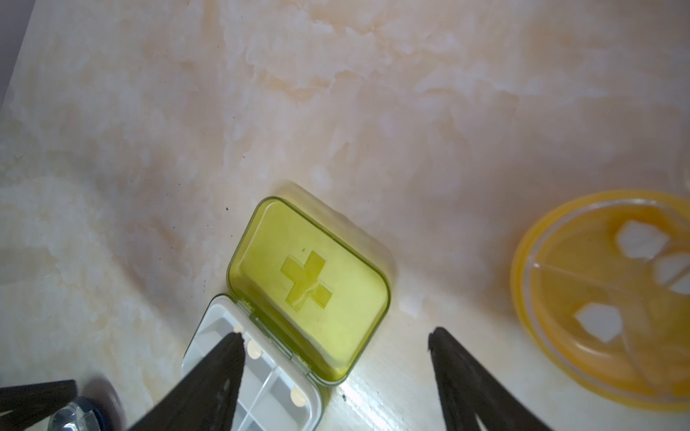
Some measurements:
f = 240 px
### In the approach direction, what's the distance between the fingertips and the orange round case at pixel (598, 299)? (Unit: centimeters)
1.4 centimeters

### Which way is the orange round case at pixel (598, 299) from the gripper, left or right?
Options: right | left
right

